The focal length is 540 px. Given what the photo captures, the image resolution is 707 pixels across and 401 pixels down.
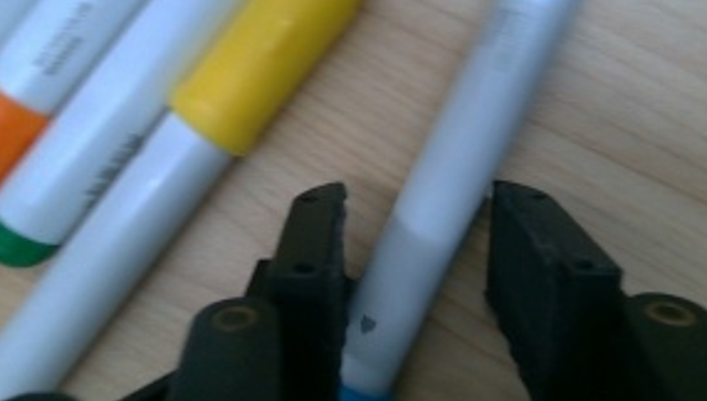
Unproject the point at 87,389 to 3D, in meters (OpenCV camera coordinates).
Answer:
(-0.057, 0.041, 0.118)

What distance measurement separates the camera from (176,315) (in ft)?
0.380

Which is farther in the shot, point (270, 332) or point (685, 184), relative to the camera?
point (685, 184)

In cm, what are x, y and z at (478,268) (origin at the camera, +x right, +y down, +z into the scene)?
(2.6, 1.4, 11.1)

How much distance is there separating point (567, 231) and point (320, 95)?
0.058 metres

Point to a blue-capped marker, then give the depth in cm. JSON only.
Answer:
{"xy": [468, 127], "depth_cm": 9.7}

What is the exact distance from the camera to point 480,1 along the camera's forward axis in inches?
4.26

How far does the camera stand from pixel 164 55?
0.327 ft

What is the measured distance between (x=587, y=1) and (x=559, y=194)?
40mm

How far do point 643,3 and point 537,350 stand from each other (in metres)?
0.077

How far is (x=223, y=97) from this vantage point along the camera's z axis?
97 millimetres

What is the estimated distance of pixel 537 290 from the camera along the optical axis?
0.072 m

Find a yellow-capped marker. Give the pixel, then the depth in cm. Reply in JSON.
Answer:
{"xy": [270, 40], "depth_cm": 9.6}

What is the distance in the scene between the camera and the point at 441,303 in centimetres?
11.2

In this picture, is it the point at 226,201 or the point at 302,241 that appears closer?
the point at 302,241

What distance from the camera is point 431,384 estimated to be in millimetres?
113

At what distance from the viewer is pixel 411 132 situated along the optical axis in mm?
110

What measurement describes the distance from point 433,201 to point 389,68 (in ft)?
0.101
